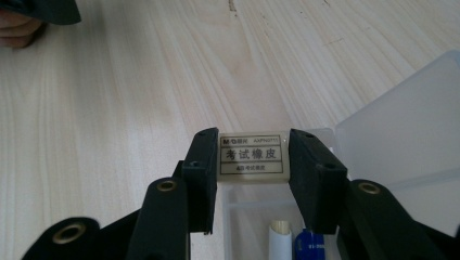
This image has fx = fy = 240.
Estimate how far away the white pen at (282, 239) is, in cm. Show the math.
Actual size ~ 1.3 cm
Edges: (269, 239), (292, 239)
Apparent size = 292 - 269 = 23 px
Depth = focal length * actual size / apparent size = 240 * 1.3 / 23 = 13.6 cm
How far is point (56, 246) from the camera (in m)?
0.05
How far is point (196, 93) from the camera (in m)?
0.19
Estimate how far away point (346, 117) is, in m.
0.17
